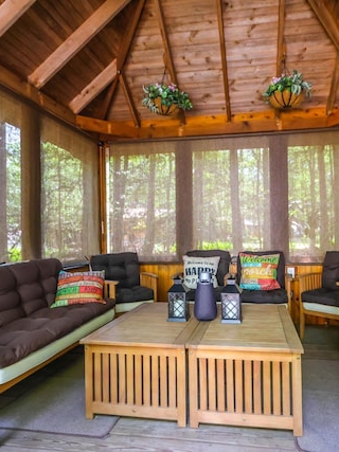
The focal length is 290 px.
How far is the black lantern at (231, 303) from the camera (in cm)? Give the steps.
Edges: (230, 278), (231, 323)
True span ≈ 31.8 cm
Span in pixels = √((231 − 230)² + (323 − 278)²) = 45 px
Depth = focal length × true span / span in pixels = 290 × 31.8 / 45 = 204.9 cm
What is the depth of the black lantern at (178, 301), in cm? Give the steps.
Edges: (178, 275), (178, 321)
True span ≈ 34.1 cm
Span in pixels = 321 − 275 = 46 px
Depth = focal length × true span / span in pixels = 290 × 34.1 / 46 = 215.0 cm
